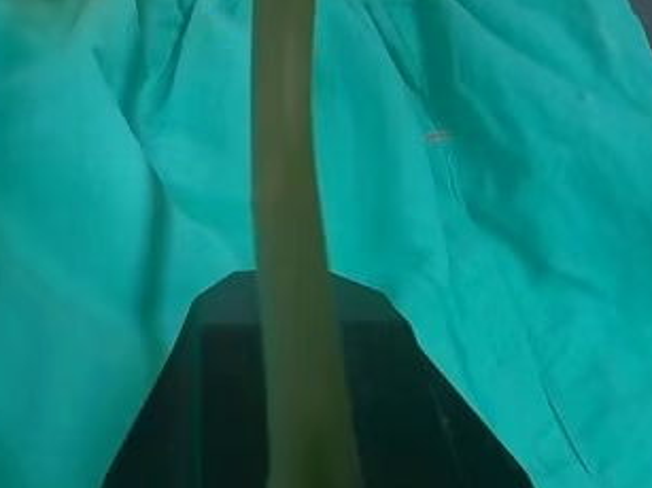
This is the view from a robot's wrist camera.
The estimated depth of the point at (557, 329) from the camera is 19.3 cm.
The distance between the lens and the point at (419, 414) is 7.2 cm.
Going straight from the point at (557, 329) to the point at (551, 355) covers 0.7 cm.
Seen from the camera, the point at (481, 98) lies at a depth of 20.4 cm.
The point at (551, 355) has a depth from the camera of 18.9 cm.
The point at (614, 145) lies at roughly 19.7 cm from the camera.
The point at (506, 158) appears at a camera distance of 20.2 cm.
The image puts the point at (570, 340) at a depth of 19.2 cm.
